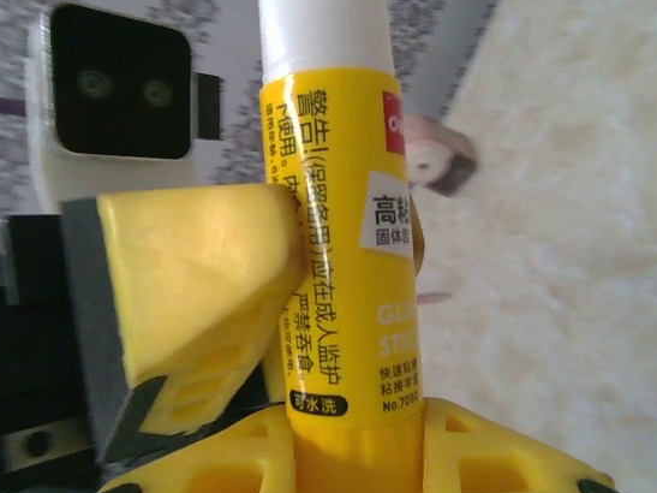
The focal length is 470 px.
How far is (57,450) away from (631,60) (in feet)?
1.515

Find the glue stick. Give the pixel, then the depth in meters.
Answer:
(346, 259), 0.075 meters

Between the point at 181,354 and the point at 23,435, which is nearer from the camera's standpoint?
the point at 181,354

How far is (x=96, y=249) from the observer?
91 mm

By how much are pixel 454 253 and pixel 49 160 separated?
16.91 inches

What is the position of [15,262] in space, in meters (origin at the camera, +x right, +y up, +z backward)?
(-0.077, -0.004, -0.118)

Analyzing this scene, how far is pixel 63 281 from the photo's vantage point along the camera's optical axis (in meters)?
0.123

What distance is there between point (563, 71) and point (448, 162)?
139mm

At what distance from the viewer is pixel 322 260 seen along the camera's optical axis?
75 mm

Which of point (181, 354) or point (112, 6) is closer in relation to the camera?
point (181, 354)

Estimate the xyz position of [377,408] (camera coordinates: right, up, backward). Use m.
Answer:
(0.008, -0.026, -0.074)

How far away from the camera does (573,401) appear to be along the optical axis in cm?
33.4

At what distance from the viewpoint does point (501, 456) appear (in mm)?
69

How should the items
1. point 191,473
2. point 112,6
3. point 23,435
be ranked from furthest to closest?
1. point 112,6
2. point 23,435
3. point 191,473

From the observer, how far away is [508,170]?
0.475 meters

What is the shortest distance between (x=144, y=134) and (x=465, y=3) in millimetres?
642

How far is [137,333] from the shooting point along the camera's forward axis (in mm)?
78

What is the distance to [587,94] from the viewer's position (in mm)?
413
